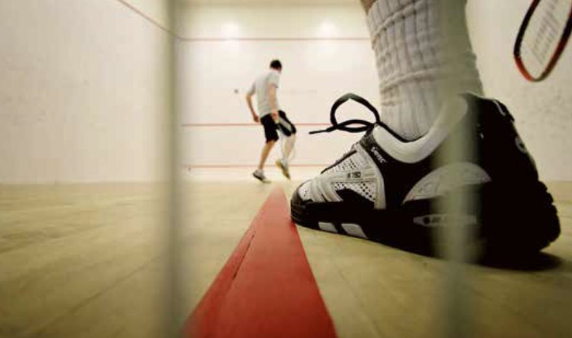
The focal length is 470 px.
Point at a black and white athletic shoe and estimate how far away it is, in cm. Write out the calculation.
Pixel: (422, 182)
Endpoints: (303, 184), (545, 186)
Span in pixels = √((545 - 303)² + (186 - 184)²) = 242 px
Real span ≈ 27.0 cm
Distance = focal length · real span / span in pixels = 470 · 27.0 / 242 = 52.4 cm
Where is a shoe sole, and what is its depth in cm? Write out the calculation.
Pixel: (427, 220)
Endpoints: (292, 218), (558, 218)
Span in pixels = 558 - 292 = 266 px
Real span ≈ 29.0 cm
Distance = focal length · real span / span in pixels = 470 · 29.0 / 266 = 51.2 cm
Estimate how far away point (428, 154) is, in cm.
52.5
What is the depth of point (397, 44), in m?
0.548
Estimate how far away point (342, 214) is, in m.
0.585
